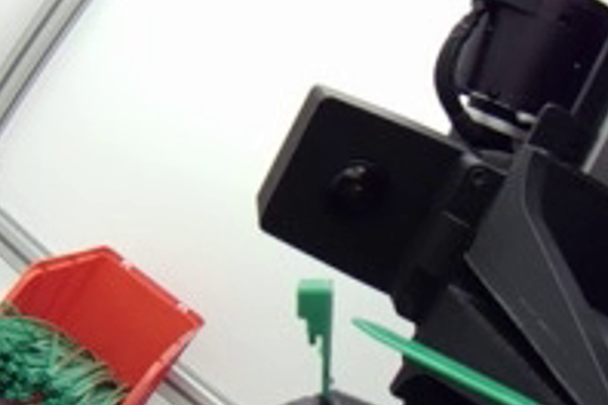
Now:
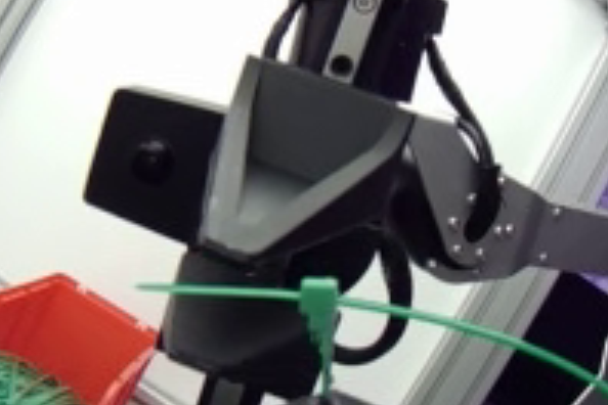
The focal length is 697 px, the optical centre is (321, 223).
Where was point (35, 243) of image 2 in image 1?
[83, 215]
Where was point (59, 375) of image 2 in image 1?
[97, 350]
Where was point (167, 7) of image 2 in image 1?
out of view
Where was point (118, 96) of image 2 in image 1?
moved
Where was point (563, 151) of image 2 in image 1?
out of view
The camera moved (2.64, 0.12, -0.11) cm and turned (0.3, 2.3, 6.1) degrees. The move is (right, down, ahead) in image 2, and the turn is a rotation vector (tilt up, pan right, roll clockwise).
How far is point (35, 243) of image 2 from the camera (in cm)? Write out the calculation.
In image 1: (83, 215)
Lens distortion: too large to triangulate
Depth by eye ≈ 86.6 cm
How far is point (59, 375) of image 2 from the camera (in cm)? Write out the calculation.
In image 1: (97, 350)
Lens distortion: too large to triangulate
Depth by eye ≈ 70.6 cm
